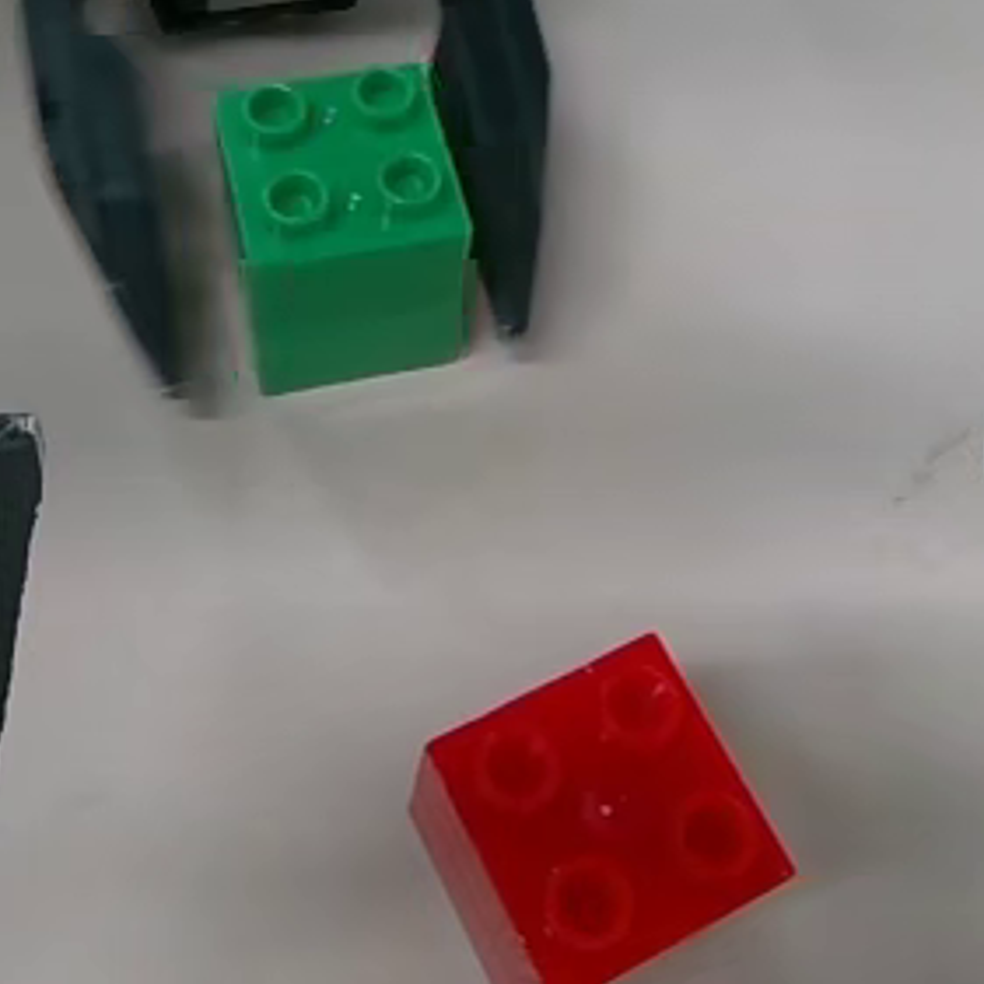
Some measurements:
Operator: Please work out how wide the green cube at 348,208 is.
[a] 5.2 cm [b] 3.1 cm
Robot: b
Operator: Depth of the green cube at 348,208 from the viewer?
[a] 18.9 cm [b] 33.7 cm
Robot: a
